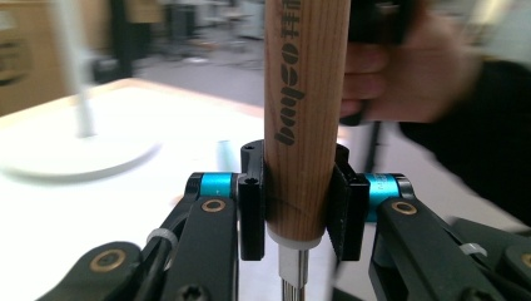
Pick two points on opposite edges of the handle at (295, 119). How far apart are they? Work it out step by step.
Actual size: about 2.2 cm
Edges: (265, 119), (339, 120)
Size in pixels = sqrt((339 - 265)^2 + (120 - 119)^2) = 74 px
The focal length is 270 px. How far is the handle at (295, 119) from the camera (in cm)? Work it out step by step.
Depth = focal length * actual size / size in pixels = 270 * 2.2 / 74 = 8.0 cm
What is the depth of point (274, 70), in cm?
7.6
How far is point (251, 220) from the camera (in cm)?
8.0
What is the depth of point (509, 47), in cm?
366.2
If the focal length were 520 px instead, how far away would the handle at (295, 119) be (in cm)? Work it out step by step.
Depth = focal length * actual size / size in pixels = 520 * 2.2 / 74 = 15.5 cm
